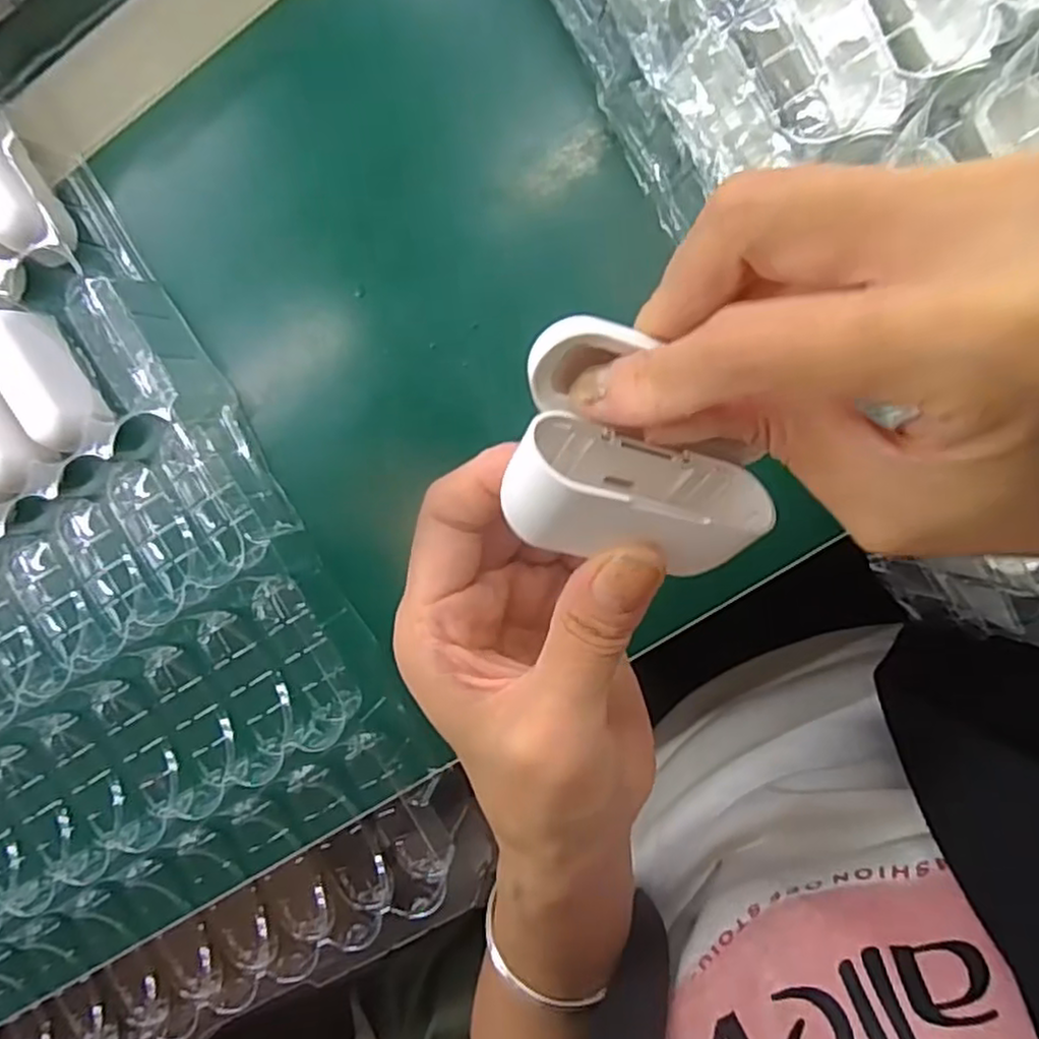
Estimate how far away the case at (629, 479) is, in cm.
16.2
